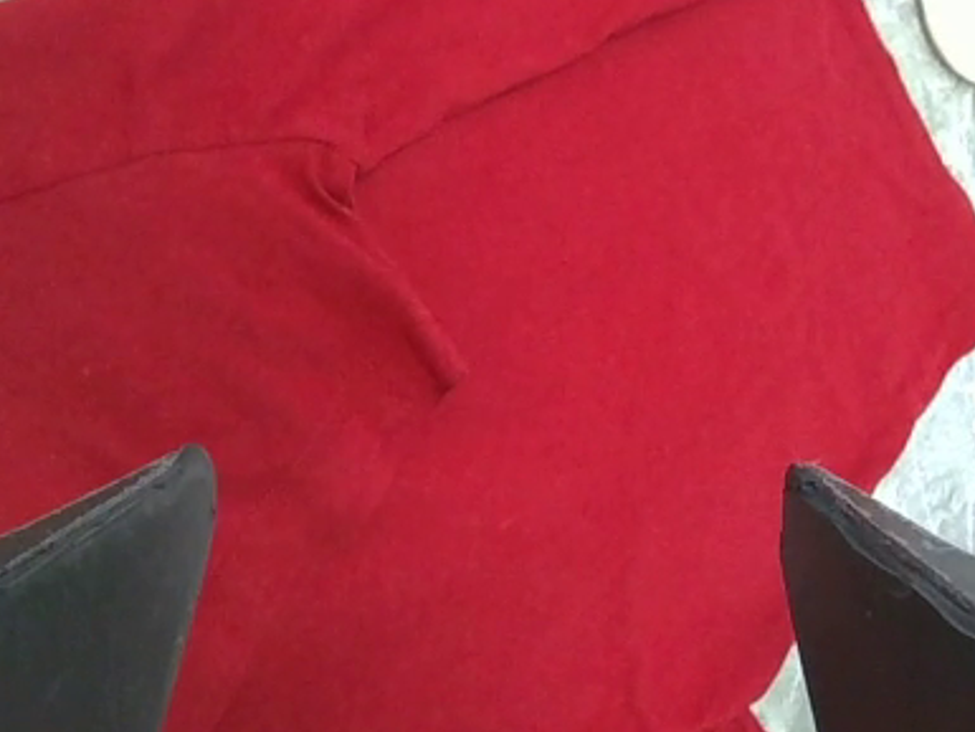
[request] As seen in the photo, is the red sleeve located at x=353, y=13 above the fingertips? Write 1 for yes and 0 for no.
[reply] 1
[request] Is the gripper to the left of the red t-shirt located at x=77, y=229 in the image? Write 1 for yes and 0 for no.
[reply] 0
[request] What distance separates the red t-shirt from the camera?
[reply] About 30.0 cm
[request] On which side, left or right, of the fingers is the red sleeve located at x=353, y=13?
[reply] Left
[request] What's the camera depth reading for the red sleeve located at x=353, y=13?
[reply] About 37.2 cm
